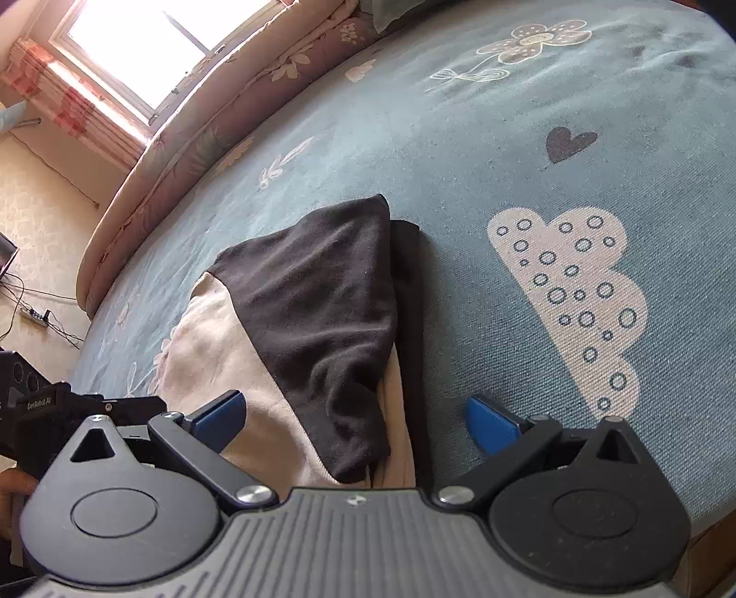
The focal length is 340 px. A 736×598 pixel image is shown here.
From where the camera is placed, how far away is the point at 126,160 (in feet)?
6.60

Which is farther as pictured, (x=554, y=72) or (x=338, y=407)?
(x=554, y=72)

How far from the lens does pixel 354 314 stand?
18.0 cm

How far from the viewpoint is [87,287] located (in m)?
1.21

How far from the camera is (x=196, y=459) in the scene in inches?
2.72

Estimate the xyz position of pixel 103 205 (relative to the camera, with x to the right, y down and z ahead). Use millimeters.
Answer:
(-1994, -873, 2067)

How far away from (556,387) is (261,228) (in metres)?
0.36

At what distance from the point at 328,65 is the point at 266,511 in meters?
0.96

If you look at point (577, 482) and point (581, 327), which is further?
point (581, 327)

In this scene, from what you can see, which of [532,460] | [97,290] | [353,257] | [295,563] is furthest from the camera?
[97,290]

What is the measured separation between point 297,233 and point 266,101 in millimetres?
770

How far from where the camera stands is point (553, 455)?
3.11 inches

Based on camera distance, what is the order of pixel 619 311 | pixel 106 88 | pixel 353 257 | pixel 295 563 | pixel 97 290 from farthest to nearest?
1. pixel 106 88
2. pixel 97 290
3. pixel 353 257
4. pixel 619 311
5. pixel 295 563

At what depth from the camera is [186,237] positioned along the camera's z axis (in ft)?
2.00

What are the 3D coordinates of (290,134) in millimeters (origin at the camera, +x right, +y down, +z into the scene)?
(-118, -327, 551)

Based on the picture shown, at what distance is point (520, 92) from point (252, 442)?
1.137 feet

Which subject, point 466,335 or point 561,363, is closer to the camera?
point 561,363

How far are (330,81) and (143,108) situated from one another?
2375 mm

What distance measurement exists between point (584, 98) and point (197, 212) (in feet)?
2.36

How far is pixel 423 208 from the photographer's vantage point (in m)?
0.23

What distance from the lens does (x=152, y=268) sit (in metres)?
0.69

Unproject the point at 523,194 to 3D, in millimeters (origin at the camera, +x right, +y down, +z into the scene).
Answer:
(104, -76, 187)

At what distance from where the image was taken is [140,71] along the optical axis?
174.7cm
